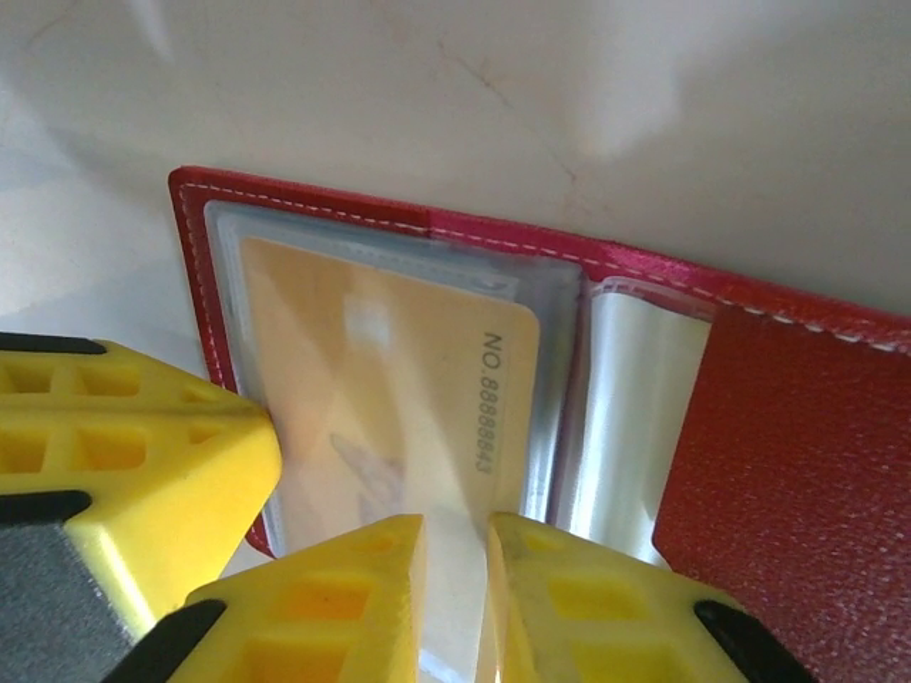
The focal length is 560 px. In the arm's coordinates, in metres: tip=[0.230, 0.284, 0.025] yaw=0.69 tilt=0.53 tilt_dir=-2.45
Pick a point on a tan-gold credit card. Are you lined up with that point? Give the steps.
Tan-gold credit card: pixel (396, 377)
Where the gripper would land: (466, 533)
Error right in the picture ≈ -0.013 m
Error up in the picture ≈ 0.027 m
Picture right, in the arm's axes = (cos(yaw), sin(yaw)) = (cos(0.69), sin(0.69)) = (0.771, 0.637)
Picture up, in the arm's axes = (-sin(yaw), cos(yaw)) = (-0.637, 0.771)
Move = error right × picture right + error up × picture up = -0.013 × (0.771, 0.637) + 0.027 × (-0.637, 0.771) = (-0.027, 0.013) m
Goal = tip + move = (0.230, 0.284) + (-0.027, 0.013) = (0.203, 0.297) m
Distance to move = √((-0.027)² + 0.013²) = 0.030 m
Lined up (within 0.02 m)? 0.030 ≥ 0.02, so no
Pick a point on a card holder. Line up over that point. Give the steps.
Card holder: pixel (783, 511)
Where the gripper would land: (466, 533)
Error right in the picture ≈ 0.043 m
Error up in the picture ≈ 0.021 m
Picture right, in the arm's axes = (cos(yaw), sin(yaw)) = (cos(0.69), sin(0.69)) = (0.771, 0.637)
Picture up, in the arm's axes = (-sin(yaw), cos(yaw)) = (-0.637, 0.771)
Move = error right × picture right + error up × picture up = 0.043 × (0.771, 0.637) + 0.021 × (-0.637, 0.771) = (0.020, 0.044) m
Goal = tip + move = (0.230, 0.284) + (0.020, 0.044) = (0.250, 0.328) m
Distance to move = √(0.020² + 0.044²) = 0.048 m
Lined up before moving (within 0.02 m)? 0.048 ≥ 0.02, so no
